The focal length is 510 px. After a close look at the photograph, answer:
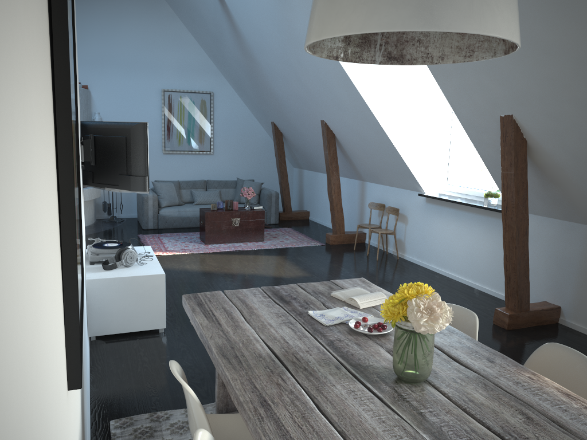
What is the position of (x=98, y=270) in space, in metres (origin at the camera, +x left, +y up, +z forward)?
(1.61, -0.42, 4.19)

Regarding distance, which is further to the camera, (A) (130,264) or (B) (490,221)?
(B) (490,221)

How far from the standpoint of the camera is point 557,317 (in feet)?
15.4

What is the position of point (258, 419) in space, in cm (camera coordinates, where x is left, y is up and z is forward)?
(11, -63, 160)

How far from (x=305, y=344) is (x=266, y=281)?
362 cm

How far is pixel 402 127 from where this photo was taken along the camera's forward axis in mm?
6228

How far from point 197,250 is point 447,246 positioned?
3382 mm

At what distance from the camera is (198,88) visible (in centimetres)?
970

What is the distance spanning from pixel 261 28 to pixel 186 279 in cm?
349

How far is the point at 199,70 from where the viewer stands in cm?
965

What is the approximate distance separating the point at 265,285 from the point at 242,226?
2.22 m

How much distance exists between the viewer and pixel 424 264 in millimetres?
6588

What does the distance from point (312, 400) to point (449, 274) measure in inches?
187

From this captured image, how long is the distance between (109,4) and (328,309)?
8.30 meters

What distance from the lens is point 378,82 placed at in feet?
19.7

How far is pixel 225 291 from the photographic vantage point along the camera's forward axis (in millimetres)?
2861

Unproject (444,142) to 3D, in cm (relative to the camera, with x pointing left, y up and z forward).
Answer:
(-191, 98, 644)

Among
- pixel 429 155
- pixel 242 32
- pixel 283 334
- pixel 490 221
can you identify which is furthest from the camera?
pixel 242 32

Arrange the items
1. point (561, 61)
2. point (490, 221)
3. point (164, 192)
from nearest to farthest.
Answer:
point (561, 61)
point (490, 221)
point (164, 192)

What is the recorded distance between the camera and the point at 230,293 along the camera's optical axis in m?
2.83

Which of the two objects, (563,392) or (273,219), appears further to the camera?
(273,219)

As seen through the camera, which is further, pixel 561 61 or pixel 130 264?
pixel 130 264

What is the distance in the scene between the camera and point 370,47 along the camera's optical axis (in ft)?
6.61
